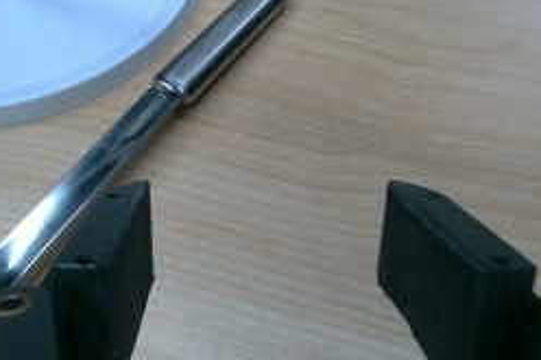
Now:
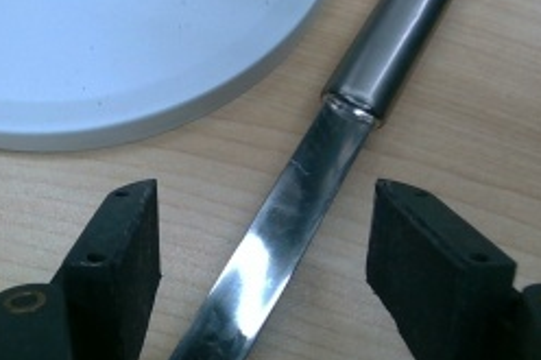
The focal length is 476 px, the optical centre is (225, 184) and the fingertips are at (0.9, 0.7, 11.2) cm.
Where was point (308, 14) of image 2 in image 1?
[157, 39]
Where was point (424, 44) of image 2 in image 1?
[236, 54]
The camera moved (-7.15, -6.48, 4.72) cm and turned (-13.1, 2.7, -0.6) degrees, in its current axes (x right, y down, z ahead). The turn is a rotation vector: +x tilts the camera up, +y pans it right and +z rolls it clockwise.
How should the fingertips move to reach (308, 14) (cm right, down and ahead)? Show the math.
Match in image 1: (157, 39)
Lens distortion: small
With the camera's turn undone = (157, 39) rotated by (13.1, -2.7, 0.6) degrees = (128, -94)
Disparity in x = 128 - 308 = -180 px
Pixels from centre = 128 - 225 = -97 px
Depth = (focal length × move right - pixels from centre × move ahead) / disparity = (476 × (-7.15) - (-97) × 4.72) / (-180) = (-3403.4 - (-457.84)) / (-180) = -2945.56 / (-180) = 16.4 cm
Right of the camera = (x - centre x) × depth / focal length = (308 - 225) × 16.4 / 476 = 2.9 cm
Down from the camera = (y - centre y) × depth / focal length = (14 - 184) × 16.4 / 476 = -5.9 cm
Offset = (right, down, depth) - fingertips = (2.9, -5.9, 16.4) - (0.9, 0.7, 11.2) = (2.0, -6.6, 5.2) cm
Between the fingers? no
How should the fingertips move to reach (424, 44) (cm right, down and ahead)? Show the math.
Match in image 1: (236, 54)
Lens distortion: small
With the camera's turn undone = (236, 54) rotated by (13.1, -2.7, 0.6) degrees = (216, -73)
Disparity in x = 216 - 424 = -208 px
Pixels from centre = 216 - 225 = -9 px
Depth = (focal length × move right - pixels from centre × move ahead) / disparity = (476 × (-7.15) - (-9) × 4.72) / (-208) = (-3403.4 - (-42.48)) / (-208) = -3360.92 / (-208) = 16.2 cm
Right of the camera = (x - centre x) × depth / focal length = (424 - 225) × 16.2 / 476 = 6.8 cm
Down from the camera = (y - centre y) × depth / focal length = (44 - 184) × 16.2 / 476 = -4.8 cm
Offset = (right, down, depth) - fingertips = (6.8, -4.8, 16.2) - (0.9, 0.7, 11.2) = (5.9, -5.5, 5.0) cm
Between the fingers? no
